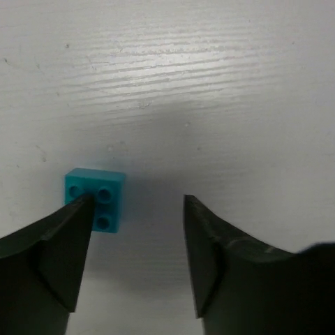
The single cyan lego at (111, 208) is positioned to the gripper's left.
